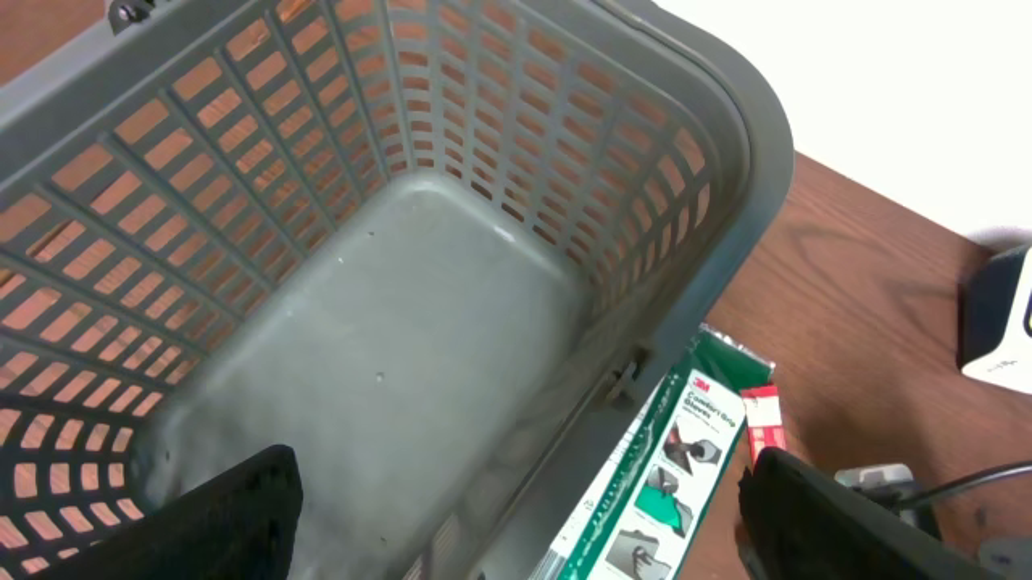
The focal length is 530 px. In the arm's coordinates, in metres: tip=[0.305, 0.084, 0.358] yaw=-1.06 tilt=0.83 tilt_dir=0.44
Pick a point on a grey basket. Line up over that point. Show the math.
Grey basket: pixel (445, 190)
Where the gripper would land: (482, 491)
Offset right in the image ≈ -0.042 m
Offset up in the image ≈ 0.267 m
Image right, in the arm's axes = (cos(yaw), sin(yaw)) = (cos(-1.06), sin(-1.06)) = (0.489, -0.872)
Image up, in the arm's axes = (-sin(yaw), cos(yaw)) = (0.872, 0.489)
Move = offset right · image right + offset up · image up = -0.042 · (0.489, -0.872) + 0.267 · (0.872, 0.489) = (0.212, 0.167) m
Target = tip + move = (0.305, 0.084) + (0.212, 0.167) = (0.517, 0.251) m
Distance to move = √(0.212² + 0.167²) = 0.270 m
Already lined up (within 0.02 m)? 0.270 ≥ 0.02, so no
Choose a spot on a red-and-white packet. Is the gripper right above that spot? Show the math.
Red-and-white packet: pixel (761, 400)
Where the gripper would land: (482, 491)
Offset right in the image ≈ 0.245 m
Offset up in the image ≈ 0.077 m
Image right, in the arm's axes = (cos(yaw), sin(yaw)) = (cos(-1.06), sin(-1.06)) = (0.489, -0.872)
Image up, in the arm's axes = (-sin(yaw), cos(yaw)) = (0.872, 0.489)
Move = offset right · image right + offset up · image up = 0.245 · (0.489, -0.872) + 0.077 · (0.872, 0.489) = (0.187, -0.176) m
Target = tip + move = (0.305, 0.084) + (0.187, -0.176) = (0.492, -0.092) m
Distance to move = √(0.187² + (-0.176)²) = 0.257 m
Lined up (within 0.02 m)? 0.257 ≥ 0.02, so no
